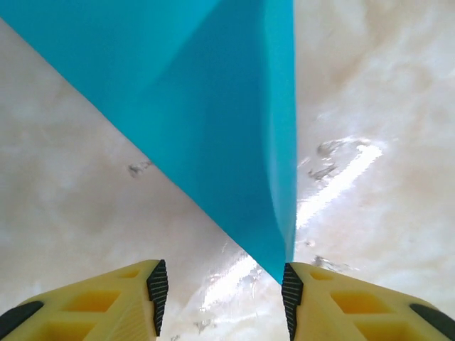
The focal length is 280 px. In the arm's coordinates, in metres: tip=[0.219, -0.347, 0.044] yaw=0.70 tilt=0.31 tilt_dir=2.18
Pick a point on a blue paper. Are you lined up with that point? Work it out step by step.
Blue paper: at (190, 76)
Going straight down, the gripper lands at: (223, 237)
Error right in the picture ≈ -0.014 m
Error up in the picture ≈ 0.070 m
Picture right, in the arm's axes = (cos(yaw), sin(yaw)) = (cos(0.70), sin(0.70)) = (0.765, 0.644)
Picture up, in the arm's axes = (-sin(yaw), cos(yaw)) = (-0.644, 0.765)
Move = error right × picture right + error up × picture up = -0.014 × (0.765, 0.644) + 0.070 × (-0.644, 0.765) = (-0.056, 0.045) m
Goal = tip + move = (0.219, -0.347) + (-0.056, 0.045) = (0.163, -0.302) m
Distance to move = √((-0.056)² + 0.045²) = 0.072 m
Lined up (within 0.02 m)? 0.072 ≥ 0.02, so no
